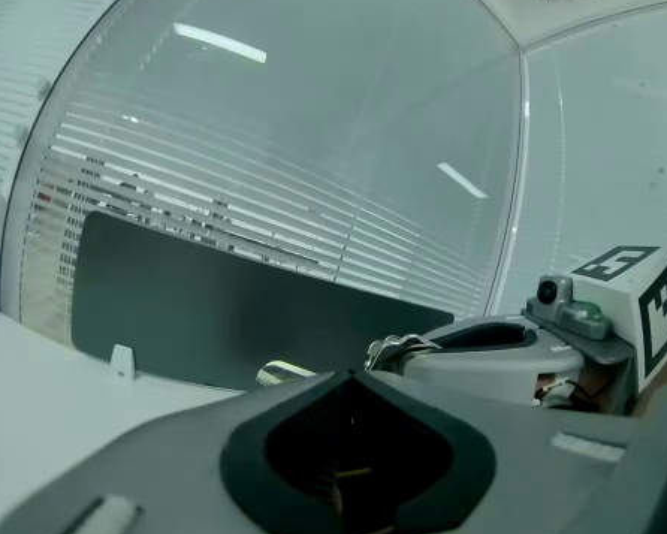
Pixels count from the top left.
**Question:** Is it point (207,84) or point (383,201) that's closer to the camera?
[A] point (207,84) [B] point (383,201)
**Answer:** A

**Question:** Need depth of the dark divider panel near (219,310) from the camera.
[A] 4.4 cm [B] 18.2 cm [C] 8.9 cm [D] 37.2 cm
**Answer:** D

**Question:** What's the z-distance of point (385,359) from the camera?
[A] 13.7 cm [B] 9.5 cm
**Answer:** A

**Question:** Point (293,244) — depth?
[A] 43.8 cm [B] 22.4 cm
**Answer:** A

